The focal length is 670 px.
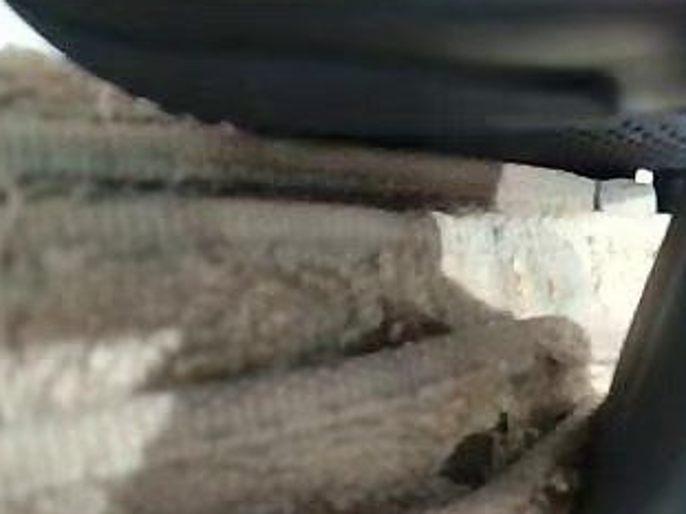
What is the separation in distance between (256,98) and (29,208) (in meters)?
0.03

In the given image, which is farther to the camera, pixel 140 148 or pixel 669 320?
pixel 140 148

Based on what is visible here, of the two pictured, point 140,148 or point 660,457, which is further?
point 140,148

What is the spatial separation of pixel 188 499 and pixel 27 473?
0.64 inches

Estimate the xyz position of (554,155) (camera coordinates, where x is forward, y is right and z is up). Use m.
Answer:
(0.079, 0.025, 0.012)

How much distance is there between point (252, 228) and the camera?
3.37 inches

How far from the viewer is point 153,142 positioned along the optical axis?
3.44 inches

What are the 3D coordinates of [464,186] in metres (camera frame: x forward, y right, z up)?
(0.084, 0.015, 0.009)

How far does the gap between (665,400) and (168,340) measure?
0.06 metres

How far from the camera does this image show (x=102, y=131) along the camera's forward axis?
0.09 meters

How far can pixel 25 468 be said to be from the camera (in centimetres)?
8.1

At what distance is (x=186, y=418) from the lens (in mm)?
84

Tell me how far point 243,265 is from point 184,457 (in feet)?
0.08

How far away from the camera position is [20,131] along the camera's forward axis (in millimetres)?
87

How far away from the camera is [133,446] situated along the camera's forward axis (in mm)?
83

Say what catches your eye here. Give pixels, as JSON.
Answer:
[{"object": "folded cloth", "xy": [135, 459]}]

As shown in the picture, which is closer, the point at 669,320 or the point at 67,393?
the point at 669,320

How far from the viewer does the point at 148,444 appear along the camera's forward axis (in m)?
0.08
